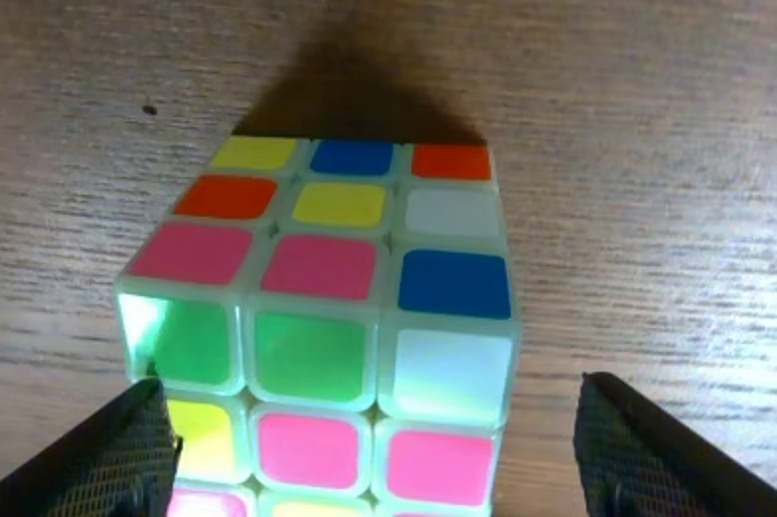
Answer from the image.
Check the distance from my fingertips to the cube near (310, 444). approx 0.011 meters
